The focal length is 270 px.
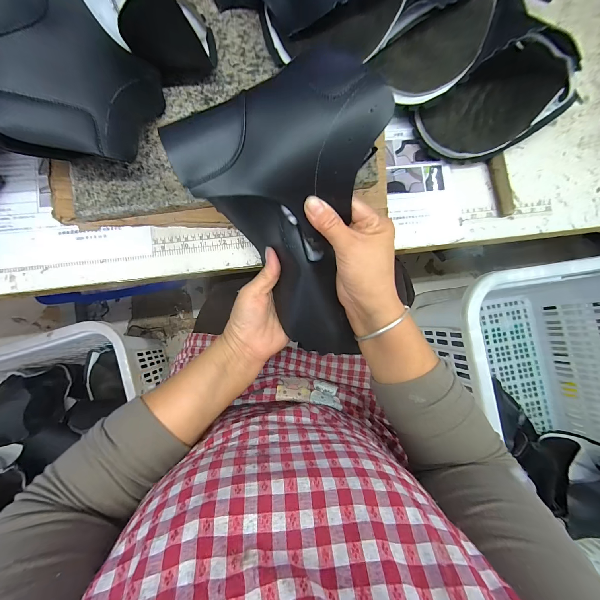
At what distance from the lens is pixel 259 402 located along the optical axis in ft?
1.246

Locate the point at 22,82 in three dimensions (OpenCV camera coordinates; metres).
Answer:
(-0.260, -0.204, 0.257)

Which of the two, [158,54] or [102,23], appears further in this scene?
[158,54]

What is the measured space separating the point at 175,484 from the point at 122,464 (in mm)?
93

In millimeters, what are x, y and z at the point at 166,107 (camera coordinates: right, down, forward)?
(-176, -253, 362)

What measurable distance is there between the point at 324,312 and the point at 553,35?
0.430 m

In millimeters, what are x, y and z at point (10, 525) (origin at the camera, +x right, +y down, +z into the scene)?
(-226, 176, 214)

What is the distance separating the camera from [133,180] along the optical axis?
352 millimetres

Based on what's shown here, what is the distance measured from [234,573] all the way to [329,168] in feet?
0.925

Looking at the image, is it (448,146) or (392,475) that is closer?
(392,475)

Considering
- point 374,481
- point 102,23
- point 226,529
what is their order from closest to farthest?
point 226,529
point 374,481
point 102,23

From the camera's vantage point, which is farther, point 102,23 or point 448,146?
point 448,146

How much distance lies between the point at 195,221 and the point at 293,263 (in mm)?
173

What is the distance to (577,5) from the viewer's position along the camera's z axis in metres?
0.470

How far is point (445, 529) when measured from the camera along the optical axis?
0.180 metres

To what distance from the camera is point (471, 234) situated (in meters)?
0.417

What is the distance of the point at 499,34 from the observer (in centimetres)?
40.5

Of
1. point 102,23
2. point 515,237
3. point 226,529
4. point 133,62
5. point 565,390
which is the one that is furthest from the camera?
point 565,390

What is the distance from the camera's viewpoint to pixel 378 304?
258mm

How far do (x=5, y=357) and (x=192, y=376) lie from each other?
712 millimetres

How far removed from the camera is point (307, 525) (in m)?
0.176

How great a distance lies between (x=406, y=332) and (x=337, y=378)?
197mm

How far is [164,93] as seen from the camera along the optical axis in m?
0.361
